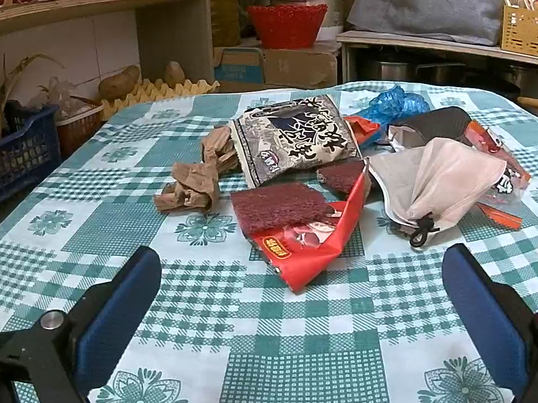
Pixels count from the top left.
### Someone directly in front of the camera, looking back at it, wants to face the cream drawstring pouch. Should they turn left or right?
Left

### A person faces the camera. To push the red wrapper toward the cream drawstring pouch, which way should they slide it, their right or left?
Left

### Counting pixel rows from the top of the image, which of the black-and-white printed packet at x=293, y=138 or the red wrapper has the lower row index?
The black-and-white printed packet

